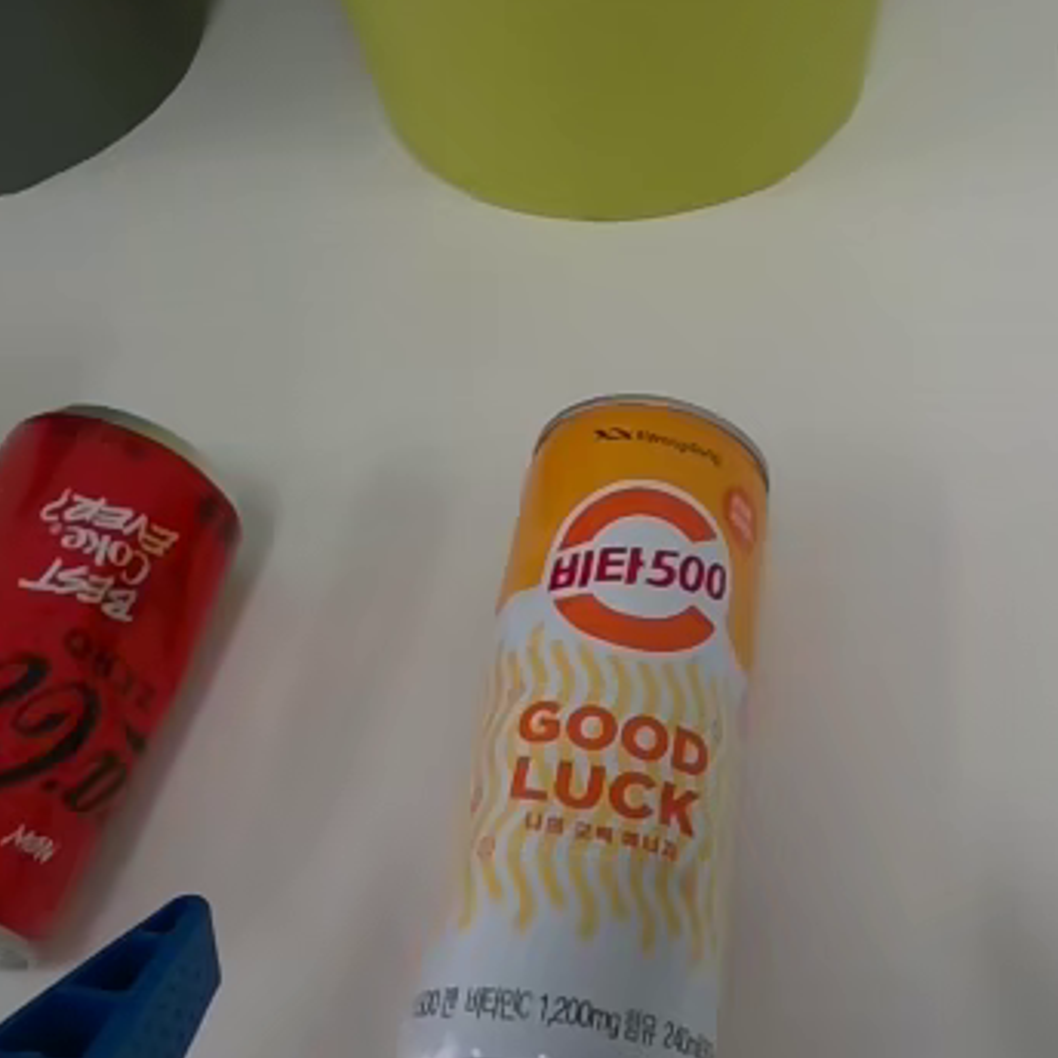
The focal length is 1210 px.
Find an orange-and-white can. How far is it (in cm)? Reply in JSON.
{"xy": [582, 939], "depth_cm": 18.3}
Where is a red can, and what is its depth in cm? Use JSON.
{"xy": [66, 610], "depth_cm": 22.7}
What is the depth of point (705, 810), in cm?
20.3
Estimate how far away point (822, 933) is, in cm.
23.5
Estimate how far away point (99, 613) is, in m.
0.232
